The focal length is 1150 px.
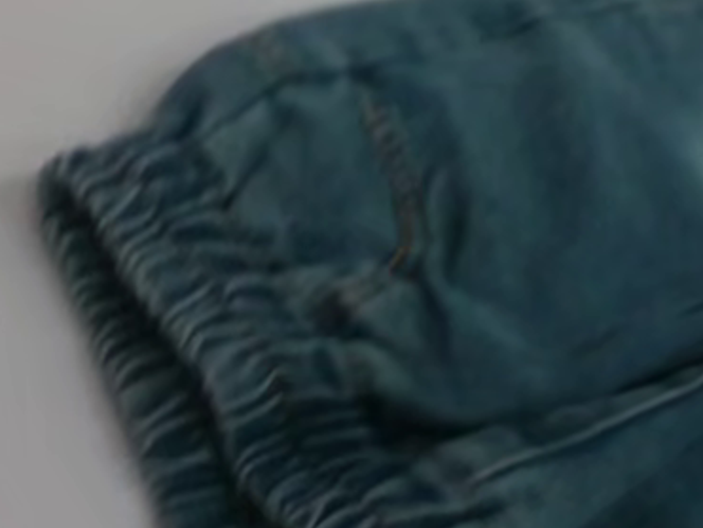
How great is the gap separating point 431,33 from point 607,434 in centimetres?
17.4

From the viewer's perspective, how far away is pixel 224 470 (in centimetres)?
27.8

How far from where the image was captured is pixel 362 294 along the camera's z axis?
0.32m

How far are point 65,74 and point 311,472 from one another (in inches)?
5.73

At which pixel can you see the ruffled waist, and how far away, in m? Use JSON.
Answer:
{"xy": [262, 477], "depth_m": 0.276}

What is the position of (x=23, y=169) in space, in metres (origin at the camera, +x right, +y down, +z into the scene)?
(-0.090, -0.026, 0.319)

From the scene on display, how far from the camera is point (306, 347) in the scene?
11.53 inches

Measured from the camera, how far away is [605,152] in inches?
16.40

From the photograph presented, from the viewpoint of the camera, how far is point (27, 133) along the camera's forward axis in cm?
32.7

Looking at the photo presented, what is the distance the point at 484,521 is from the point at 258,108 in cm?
14.6

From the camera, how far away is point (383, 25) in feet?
1.33

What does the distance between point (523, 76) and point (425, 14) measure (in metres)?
0.04

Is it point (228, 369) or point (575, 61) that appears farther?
point (575, 61)

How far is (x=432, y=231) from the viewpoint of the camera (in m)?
0.36

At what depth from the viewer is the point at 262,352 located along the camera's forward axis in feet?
0.94

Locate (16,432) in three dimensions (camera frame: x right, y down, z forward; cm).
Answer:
(-7.9, 4.0, 27.3)

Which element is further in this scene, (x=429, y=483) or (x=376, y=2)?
(x=376, y=2)
